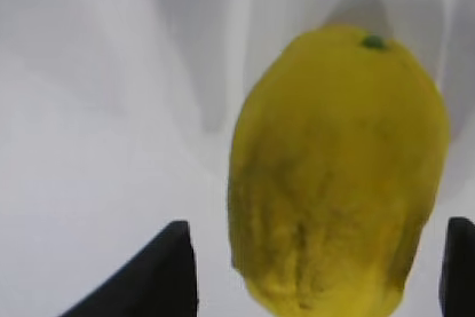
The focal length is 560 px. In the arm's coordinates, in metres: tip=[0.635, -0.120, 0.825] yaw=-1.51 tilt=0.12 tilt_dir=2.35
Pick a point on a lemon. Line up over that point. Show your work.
Lemon: pixel (334, 179)
Where the gripper would land: (315, 258)
Error right in the image ≈ 0.004 m
Error up in the image ≈ 0.028 m
Image right, in the arm's axes = (cos(yaw), sin(yaw)) = (cos(-1.51), sin(-1.51)) = (0.061, -0.998)
Image up, in the arm's axes = (-sin(yaw), cos(yaw)) = (0.998, 0.061)
Move = error right × image right + error up × image up = 0.004 × (0.061, -0.998) + 0.028 × (0.998, 0.061) = (0.028, -0.002) m
Goal = tip + move = (0.635, -0.120) + (0.028, -0.002) = (0.663, -0.122) m
Length of the move = √(0.028² + (-0.002)²) = 0.028 m
Lined up already (within 0.02 m)? 0.028 ≥ 0.02, so no
